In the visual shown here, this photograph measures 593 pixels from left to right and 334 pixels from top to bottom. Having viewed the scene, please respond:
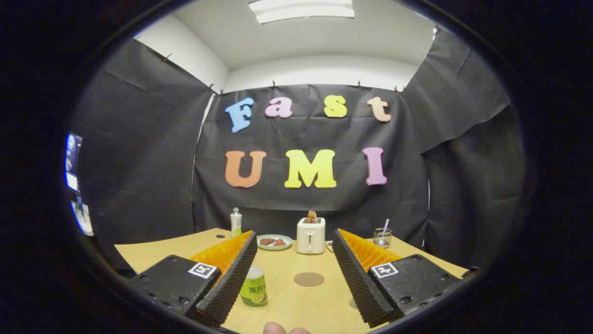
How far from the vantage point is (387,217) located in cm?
83.3

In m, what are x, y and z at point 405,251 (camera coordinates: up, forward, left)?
(-0.403, 0.423, -0.456)

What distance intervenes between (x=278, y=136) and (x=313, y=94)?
489 mm

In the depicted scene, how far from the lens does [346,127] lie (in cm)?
101.1

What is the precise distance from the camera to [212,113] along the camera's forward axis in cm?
114.2

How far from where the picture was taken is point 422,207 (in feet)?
2.607

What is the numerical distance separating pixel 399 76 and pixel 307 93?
115.4 centimetres

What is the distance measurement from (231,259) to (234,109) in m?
1.317

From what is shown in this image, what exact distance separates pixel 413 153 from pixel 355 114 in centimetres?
55.0

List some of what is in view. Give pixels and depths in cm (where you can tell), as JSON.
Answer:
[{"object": "round brown coaster", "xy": [308, 278], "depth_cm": 34.2}, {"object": "cream toaster", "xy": [310, 236], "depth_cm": 57.3}, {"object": "plate", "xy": [274, 241], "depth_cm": 69.6}, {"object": "glass", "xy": [382, 237]}, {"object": "green cup", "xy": [253, 288]}, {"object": "small white bottle", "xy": [236, 222], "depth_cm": 70.0}]

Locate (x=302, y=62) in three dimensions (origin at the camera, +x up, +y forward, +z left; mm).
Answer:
(1305, 1315, -68)

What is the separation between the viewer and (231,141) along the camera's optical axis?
108.1cm

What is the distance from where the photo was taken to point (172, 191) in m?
0.761

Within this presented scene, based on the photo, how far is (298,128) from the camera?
1042mm

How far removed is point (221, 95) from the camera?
1.215 meters
